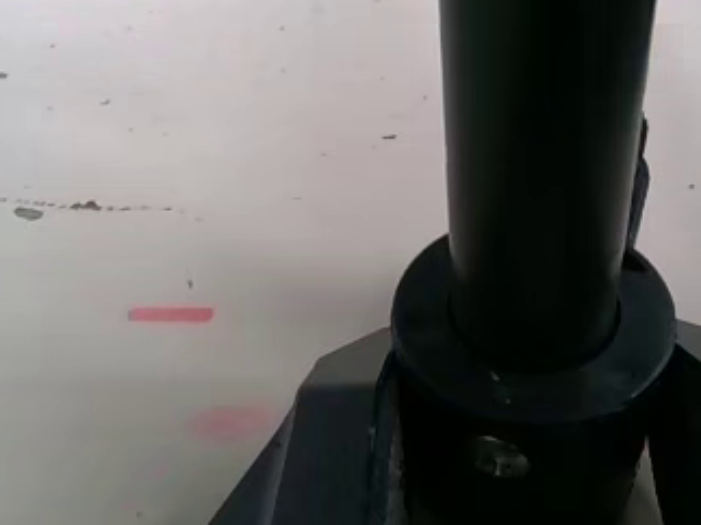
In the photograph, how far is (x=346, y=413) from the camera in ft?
0.23

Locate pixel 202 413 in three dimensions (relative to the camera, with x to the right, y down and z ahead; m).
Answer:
(-0.017, 0.018, 0.102)

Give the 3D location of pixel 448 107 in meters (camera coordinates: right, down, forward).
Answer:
(0.008, -0.012, 0.068)

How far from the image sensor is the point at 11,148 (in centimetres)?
13.5

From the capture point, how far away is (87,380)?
0.11 meters

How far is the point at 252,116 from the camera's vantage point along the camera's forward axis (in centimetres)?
13.9

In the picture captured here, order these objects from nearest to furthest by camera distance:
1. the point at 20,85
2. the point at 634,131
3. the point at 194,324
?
the point at 634,131 < the point at 194,324 < the point at 20,85

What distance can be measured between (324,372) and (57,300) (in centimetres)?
5.1

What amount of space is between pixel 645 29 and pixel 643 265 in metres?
0.03

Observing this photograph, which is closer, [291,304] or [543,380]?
[543,380]

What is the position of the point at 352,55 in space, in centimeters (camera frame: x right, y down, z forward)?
(0.0, -3.7, 15.0)

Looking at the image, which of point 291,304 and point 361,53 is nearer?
point 291,304

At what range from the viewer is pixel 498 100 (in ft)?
0.20

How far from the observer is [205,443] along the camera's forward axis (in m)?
0.10

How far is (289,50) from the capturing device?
0.496 ft

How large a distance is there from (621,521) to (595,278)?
1.37 inches

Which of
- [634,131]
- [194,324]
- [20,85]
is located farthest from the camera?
[20,85]

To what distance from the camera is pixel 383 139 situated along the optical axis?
0.444 feet

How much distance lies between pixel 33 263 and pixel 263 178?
0.03m

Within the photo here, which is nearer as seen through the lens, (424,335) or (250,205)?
(424,335)

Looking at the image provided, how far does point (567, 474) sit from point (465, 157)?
0.103 feet

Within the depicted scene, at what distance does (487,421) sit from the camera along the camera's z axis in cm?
7.3

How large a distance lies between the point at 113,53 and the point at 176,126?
2.4 cm
